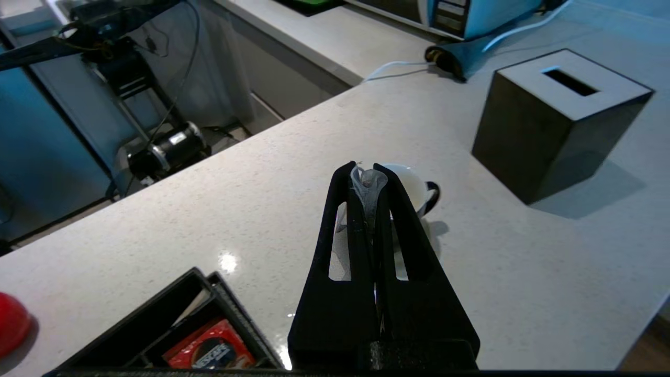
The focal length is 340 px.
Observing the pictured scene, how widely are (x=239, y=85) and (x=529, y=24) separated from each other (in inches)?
42.75

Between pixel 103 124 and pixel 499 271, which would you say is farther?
pixel 103 124

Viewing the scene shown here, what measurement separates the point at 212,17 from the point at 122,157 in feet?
2.536

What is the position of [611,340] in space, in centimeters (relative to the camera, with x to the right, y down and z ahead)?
(30.4, 16.3, 36.8)

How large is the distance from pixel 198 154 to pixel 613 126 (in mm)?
1279

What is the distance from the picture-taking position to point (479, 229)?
18.47 inches

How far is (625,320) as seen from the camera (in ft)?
1.240

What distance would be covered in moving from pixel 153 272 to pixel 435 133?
0.488 meters

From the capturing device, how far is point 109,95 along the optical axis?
3.977ft

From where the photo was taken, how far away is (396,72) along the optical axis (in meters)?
0.713

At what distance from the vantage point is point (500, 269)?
435 millimetres

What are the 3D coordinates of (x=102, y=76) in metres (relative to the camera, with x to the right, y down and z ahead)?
(-0.775, -0.385, 1.127)

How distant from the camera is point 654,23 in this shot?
706mm

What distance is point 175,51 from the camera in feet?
4.425

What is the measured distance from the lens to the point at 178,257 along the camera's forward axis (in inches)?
18.52

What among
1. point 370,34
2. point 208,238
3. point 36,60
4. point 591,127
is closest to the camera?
point 591,127

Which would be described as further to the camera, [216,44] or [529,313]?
[216,44]

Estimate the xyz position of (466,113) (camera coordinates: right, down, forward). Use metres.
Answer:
(0.241, -0.144, 0.621)

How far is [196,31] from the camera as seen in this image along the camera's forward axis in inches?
53.29

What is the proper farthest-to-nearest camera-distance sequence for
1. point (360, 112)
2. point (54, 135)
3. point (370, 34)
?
1. point (54, 135)
2. point (370, 34)
3. point (360, 112)

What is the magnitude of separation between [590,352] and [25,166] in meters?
1.812

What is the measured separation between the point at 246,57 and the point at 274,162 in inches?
31.71

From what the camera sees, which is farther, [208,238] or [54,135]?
[54,135]
